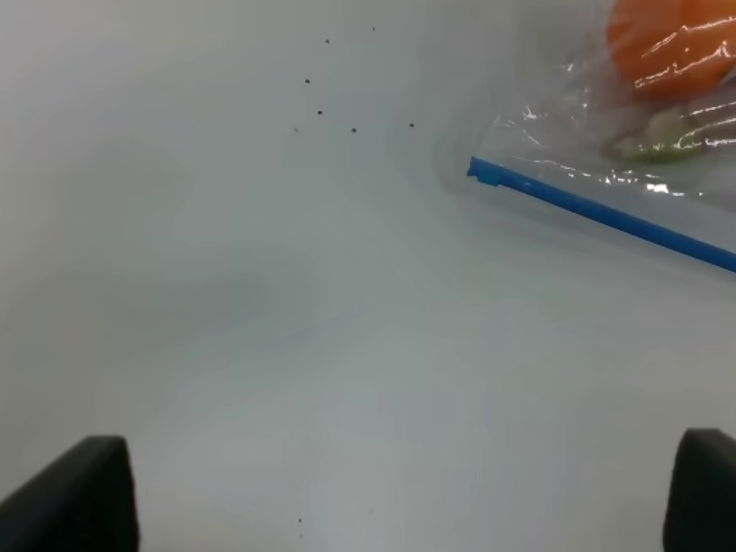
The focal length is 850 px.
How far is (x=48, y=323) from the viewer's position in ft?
1.427

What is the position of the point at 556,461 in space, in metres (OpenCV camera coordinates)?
(0.085, 0.083, 0.385)

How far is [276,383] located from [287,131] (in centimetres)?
16.4

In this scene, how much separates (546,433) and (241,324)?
15.9cm

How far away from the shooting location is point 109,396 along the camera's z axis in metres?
0.410

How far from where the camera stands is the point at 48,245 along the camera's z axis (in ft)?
1.513

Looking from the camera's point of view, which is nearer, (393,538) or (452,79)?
(393,538)

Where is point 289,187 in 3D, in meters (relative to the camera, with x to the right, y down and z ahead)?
(-0.044, -0.050, 0.482)

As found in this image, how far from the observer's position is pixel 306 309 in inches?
17.27

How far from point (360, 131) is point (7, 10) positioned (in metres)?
0.244

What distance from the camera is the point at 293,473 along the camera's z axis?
1.258ft

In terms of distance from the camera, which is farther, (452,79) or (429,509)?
(452,79)

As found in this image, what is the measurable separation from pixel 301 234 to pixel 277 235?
1.3 centimetres

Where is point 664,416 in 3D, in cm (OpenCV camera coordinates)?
(13.8, 6.5, 39.9)

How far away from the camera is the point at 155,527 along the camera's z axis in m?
0.370

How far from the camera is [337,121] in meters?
0.508

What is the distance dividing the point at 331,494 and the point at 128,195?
20.9 centimetres

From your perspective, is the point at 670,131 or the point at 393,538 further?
the point at 670,131

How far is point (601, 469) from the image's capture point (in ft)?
1.253

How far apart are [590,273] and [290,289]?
158 millimetres

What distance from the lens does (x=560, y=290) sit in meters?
0.445
